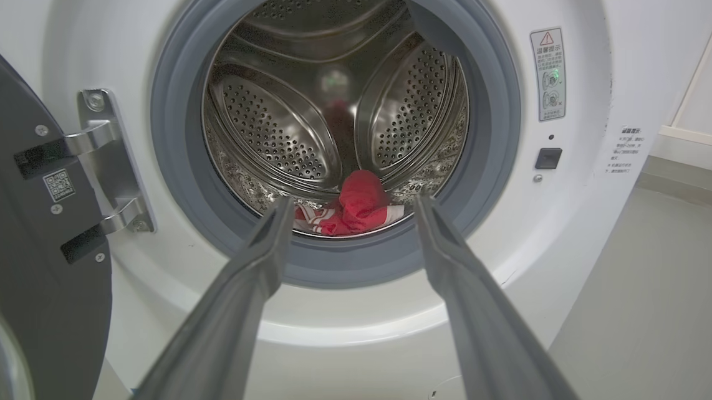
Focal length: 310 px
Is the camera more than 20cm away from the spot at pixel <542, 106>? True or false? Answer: True.
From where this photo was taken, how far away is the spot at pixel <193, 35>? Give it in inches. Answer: 9.0in.
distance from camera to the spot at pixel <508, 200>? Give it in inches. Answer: 12.9in.
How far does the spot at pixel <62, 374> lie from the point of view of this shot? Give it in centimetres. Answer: 24.1cm.
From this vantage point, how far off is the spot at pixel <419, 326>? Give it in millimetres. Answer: 398mm.
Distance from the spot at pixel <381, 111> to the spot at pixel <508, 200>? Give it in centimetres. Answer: 39.5cm.
